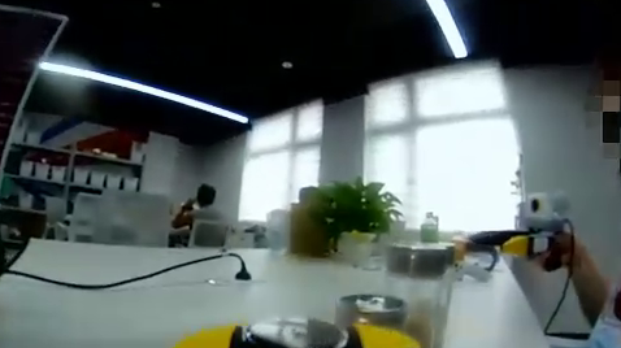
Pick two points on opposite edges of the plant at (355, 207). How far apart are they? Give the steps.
Actual size ≈ 38.3 cm
Edge pixels: (313, 218), (396, 198)
Size in pixels = sqrt((396 - 313)^2 + (218 - 198)^2) = 85 px
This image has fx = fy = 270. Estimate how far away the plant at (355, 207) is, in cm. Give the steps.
Depth = focal length * actual size / size in pixels = 270 * 38.3 / 85 = 121.7 cm
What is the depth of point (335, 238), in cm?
117.9
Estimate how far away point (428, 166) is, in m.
2.516
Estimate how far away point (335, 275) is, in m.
0.765
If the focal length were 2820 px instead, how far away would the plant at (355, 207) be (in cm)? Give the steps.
Depth = focal length * actual size / size in pixels = 2820 * 38.3 / 85 = 1270.7 cm
